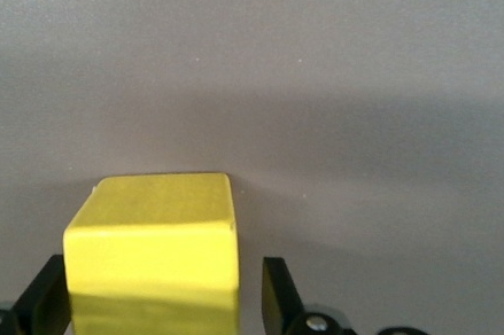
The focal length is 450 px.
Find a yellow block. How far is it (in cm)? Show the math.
Location: (149, 241)
Opposite edges: (66, 278), (238, 273)
Size in the image = sqrt((238 - 66)^2 + (278 - 273)^2) = 172 px
Physical size ≈ 4.9 cm
Distance from the camera = focal length * physical size / size in the image = 450 * 4.9 / 172 = 12.8 cm
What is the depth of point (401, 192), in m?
0.171
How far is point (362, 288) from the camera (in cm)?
17.8
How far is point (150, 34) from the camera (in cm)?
16.3
